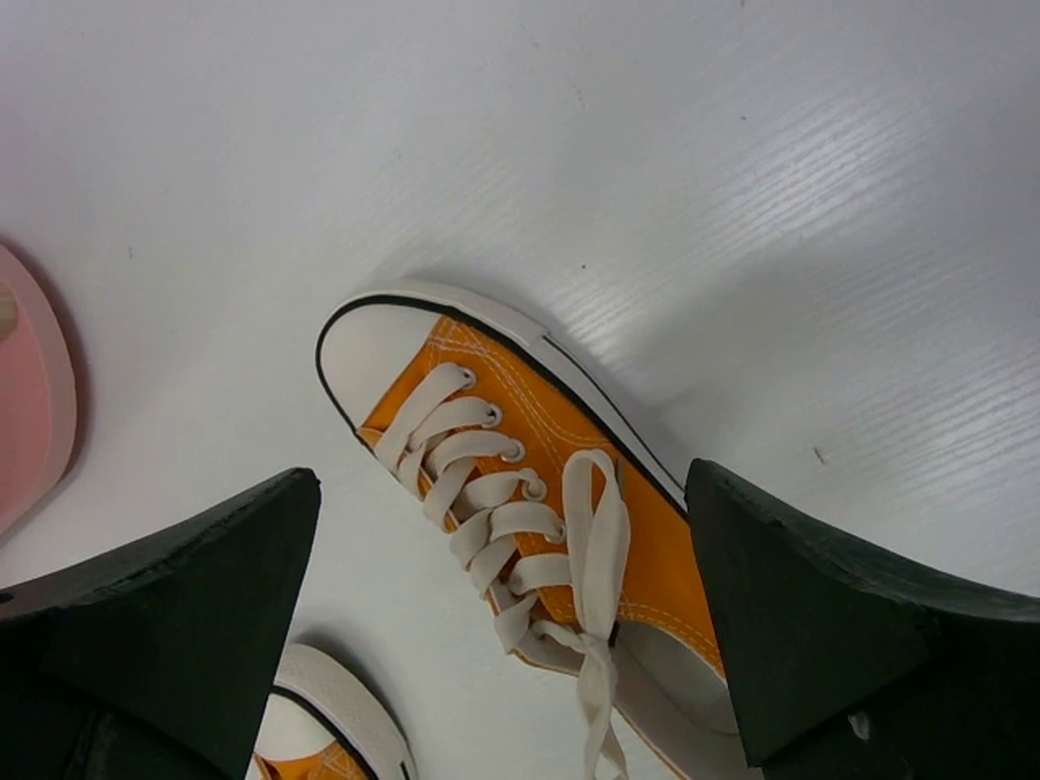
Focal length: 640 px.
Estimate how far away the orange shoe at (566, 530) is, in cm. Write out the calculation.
Physical size ~ 8.3 cm
Edges: (478, 590), (661, 466)
Apparent size = sqrt((661 - 478)**2 + (590 - 466)**2) = 221 px
Distance from the camera = focal length * physical size / apparent size = 640 * 8.3 / 221 = 24.0 cm
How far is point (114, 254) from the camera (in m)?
0.357
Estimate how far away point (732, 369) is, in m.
0.247
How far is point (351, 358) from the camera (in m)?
0.260
